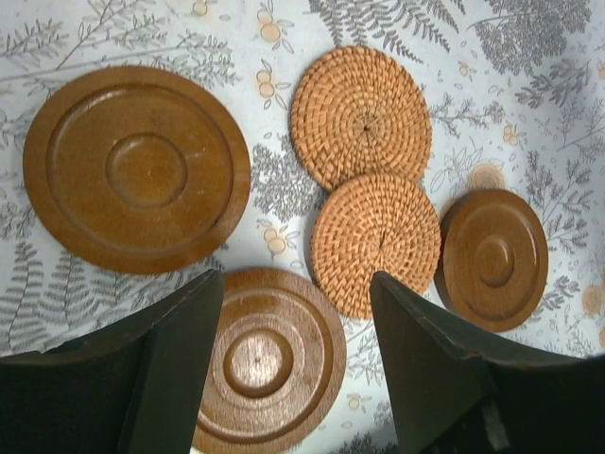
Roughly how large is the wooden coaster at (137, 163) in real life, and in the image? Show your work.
Real size ≈ 10.7 cm
Opposite edges: (137, 67), (137, 272)
Apparent size = 272 − 67 = 205 px
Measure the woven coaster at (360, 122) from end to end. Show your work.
Real size ≈ 8.5 cm
Opposite edges: (352, 47), (365, 173)
Apparent size = √((365 − 352)² + (173 − 47)²) = 127 px
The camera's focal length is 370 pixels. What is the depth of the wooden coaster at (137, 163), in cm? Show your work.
Depth = focal length × real size ÷ apparent size = 370 × 10.7 ÷ 205 = 19.3 cm
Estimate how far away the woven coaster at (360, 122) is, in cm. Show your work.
Depth = focal length × real size ÷ apparent size = 370 × 8.5 ÷ 127 = 24.8 cm
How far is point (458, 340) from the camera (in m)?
0.08
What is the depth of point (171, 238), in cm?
19.6
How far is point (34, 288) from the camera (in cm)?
18.0
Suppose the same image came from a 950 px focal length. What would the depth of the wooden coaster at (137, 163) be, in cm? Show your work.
Depth = focal length × real size ÷ apparent size = 950 × 10.7 ÷ 205 = 49.6 cm
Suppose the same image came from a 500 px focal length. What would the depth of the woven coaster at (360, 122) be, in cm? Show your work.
Depth = focal length × real size ÷ apparent size = 500 × 8.5 ÷ 127 = 33.5 cm
